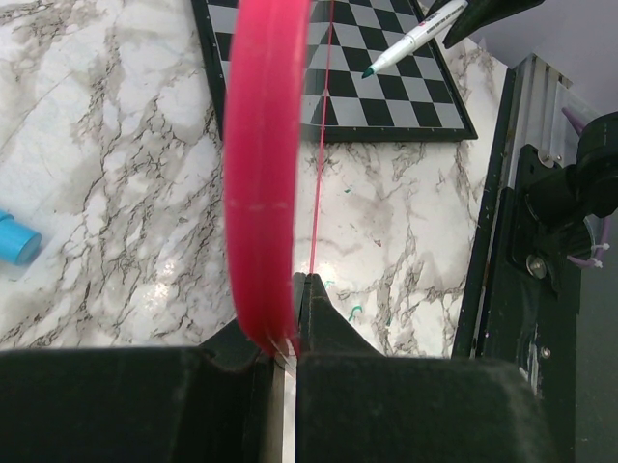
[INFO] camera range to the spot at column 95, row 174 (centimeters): 29.4
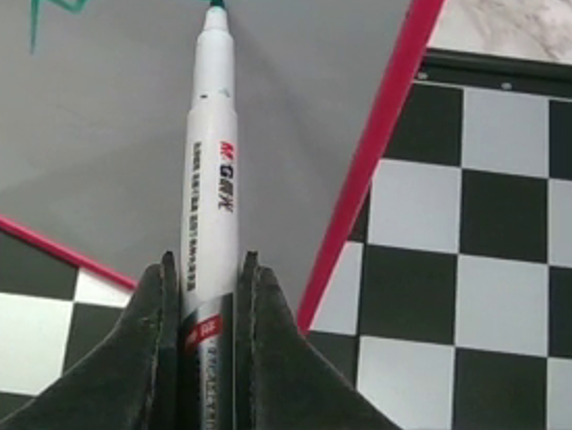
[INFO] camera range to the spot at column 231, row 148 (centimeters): 14.8
